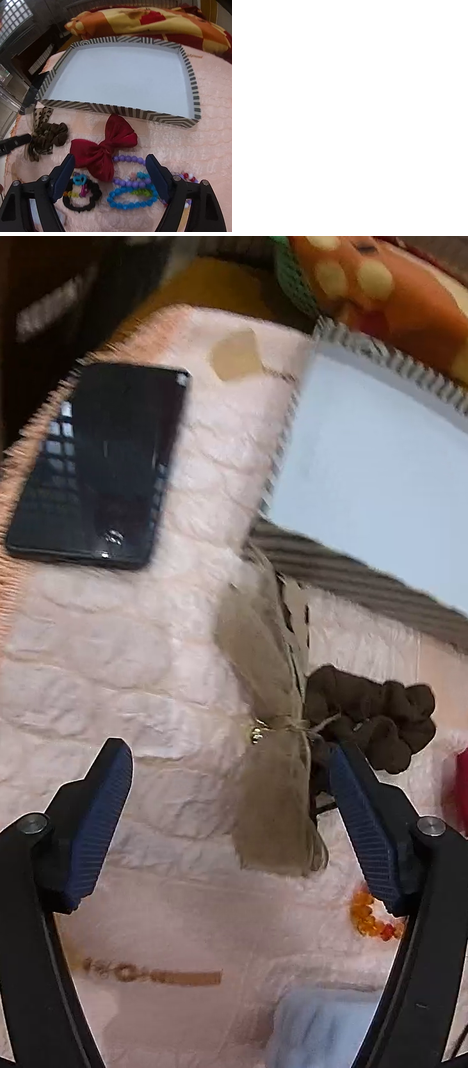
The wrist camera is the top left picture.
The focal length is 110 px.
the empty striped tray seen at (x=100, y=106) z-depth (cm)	17.3
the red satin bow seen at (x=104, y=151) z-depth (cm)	14.7
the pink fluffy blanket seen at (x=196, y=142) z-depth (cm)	14.5
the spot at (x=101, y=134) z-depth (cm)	17.7
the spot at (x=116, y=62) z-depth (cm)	25.3
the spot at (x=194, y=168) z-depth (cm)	12.8
